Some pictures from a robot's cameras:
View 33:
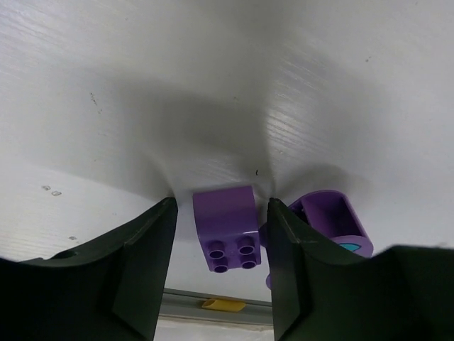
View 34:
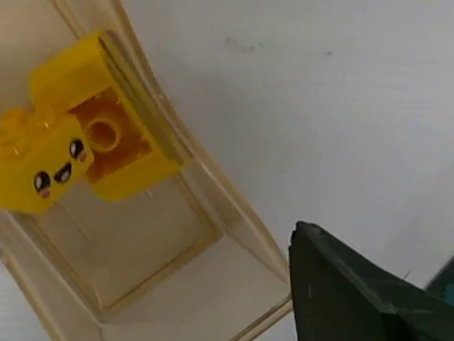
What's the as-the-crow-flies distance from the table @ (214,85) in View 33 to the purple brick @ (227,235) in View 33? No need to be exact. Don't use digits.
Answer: seven centimetres
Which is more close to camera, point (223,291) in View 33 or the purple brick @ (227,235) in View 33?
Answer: the purple brick @ (227,235) in View 33
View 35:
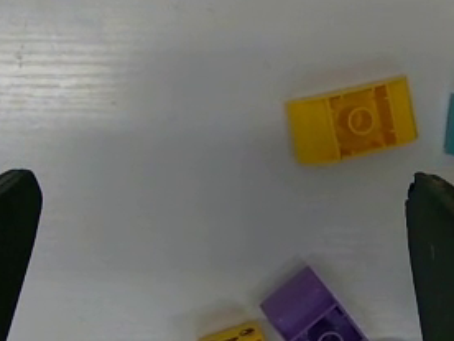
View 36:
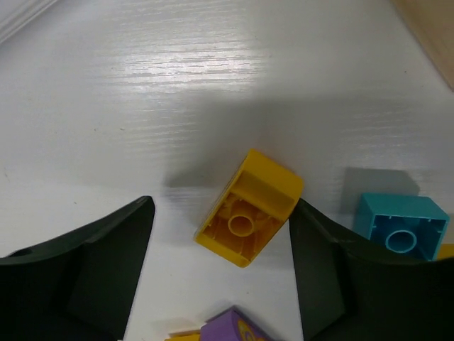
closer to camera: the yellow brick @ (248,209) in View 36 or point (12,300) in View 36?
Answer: point (12,300) in View 36
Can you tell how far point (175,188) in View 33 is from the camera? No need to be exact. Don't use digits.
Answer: fourteen centimetres
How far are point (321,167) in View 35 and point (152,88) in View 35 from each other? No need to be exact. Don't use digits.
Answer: nine centimetres
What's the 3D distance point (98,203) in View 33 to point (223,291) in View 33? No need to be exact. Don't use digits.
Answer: thirteen centimetres
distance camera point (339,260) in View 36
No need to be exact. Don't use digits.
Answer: seven centimetres
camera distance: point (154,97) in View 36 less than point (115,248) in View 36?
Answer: no
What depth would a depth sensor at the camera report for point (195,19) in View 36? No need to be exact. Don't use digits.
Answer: twelve centimetres
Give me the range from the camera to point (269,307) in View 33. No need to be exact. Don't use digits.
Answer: twenty-six centimetres
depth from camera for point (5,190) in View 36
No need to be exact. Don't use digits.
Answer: eighteen centimetres
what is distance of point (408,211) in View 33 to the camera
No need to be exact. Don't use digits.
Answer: seventeen centimetres
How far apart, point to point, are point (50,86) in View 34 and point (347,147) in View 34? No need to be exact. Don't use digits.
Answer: fourteen centimetres
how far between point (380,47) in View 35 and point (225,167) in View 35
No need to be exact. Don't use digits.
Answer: ten centimetres
